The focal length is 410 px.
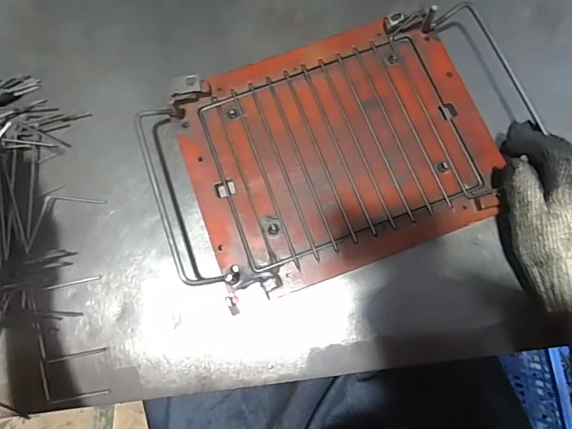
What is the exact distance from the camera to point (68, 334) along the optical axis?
0.404 m

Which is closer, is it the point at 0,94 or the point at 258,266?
the point at 258,266

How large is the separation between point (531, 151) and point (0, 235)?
51.1cm

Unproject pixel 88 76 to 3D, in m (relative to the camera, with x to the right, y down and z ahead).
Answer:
(-0.223, -0.157, 0.467)

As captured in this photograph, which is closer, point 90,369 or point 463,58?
point 90,369

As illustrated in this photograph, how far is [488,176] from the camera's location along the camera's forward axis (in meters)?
0.402

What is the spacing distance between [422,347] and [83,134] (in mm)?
411

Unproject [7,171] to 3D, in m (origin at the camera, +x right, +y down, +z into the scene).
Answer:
(-0.287, -0.045, 0.432)

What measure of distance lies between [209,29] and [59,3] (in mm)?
198

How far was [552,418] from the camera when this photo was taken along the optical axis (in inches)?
31.15

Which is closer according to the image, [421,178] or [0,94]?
[421,178]

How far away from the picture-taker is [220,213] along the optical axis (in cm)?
41.2

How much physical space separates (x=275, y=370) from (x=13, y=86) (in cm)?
41.9

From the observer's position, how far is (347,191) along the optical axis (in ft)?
1.339

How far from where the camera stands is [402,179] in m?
0.407

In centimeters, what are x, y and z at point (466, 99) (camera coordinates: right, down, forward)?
(19.0, -12.0, 42.2)

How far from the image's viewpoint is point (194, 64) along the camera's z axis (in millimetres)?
461

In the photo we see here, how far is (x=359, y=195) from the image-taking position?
1.335ft

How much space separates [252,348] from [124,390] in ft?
0.408

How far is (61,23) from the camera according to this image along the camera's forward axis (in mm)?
497

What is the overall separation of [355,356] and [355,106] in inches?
9.94
